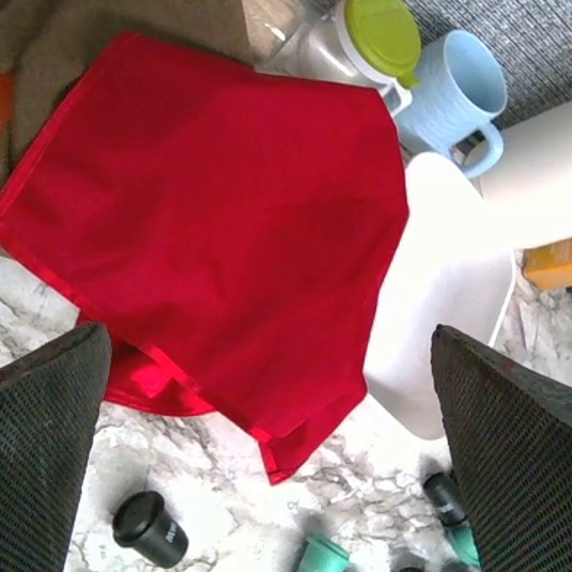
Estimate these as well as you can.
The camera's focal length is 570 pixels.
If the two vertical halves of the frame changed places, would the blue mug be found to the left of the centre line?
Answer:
yes
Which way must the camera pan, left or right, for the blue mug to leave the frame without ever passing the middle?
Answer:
left
